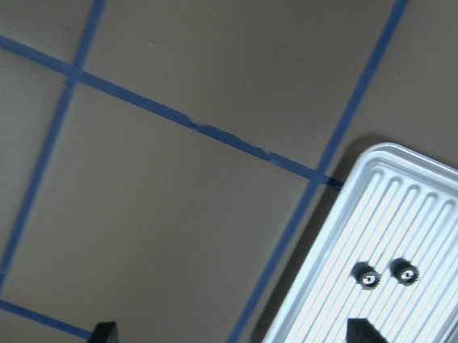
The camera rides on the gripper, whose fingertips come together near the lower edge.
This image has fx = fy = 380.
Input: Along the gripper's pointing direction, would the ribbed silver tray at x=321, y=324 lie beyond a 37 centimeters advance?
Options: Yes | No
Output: No
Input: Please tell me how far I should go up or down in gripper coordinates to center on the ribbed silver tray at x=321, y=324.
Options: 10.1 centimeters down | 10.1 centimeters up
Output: 10.1 centimeters down
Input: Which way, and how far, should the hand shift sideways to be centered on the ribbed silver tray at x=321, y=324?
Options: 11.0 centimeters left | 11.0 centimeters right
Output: 11.0 centimeters right
